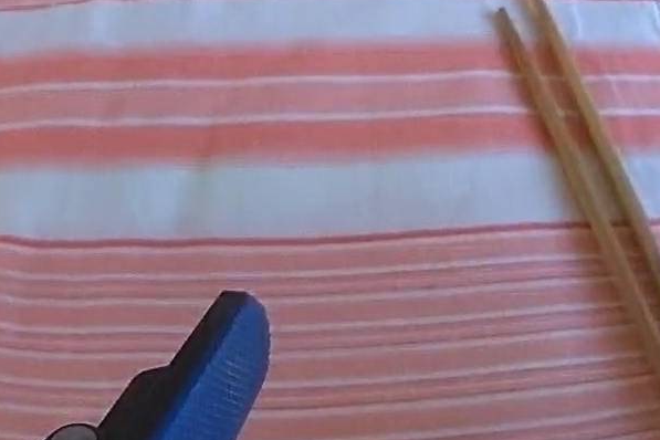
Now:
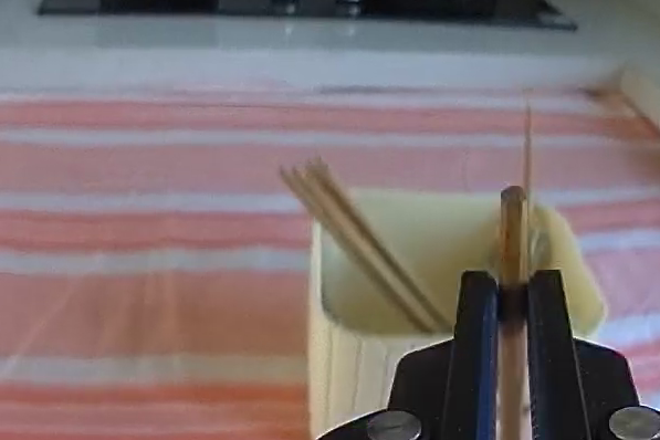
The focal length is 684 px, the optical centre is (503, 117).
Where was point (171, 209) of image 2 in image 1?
out of view
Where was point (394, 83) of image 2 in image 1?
out of view
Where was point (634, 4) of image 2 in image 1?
out of view
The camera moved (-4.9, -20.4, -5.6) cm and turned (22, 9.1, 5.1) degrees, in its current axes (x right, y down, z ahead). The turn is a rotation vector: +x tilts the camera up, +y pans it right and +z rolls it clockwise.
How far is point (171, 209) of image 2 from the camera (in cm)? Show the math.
In image 1: out of view, so can't triangulate
Depth ≈ 53.5 cm
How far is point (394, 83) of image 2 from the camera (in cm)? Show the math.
In image 1: out of view, so can't triangulate
Depth ≈ 81.9 cm
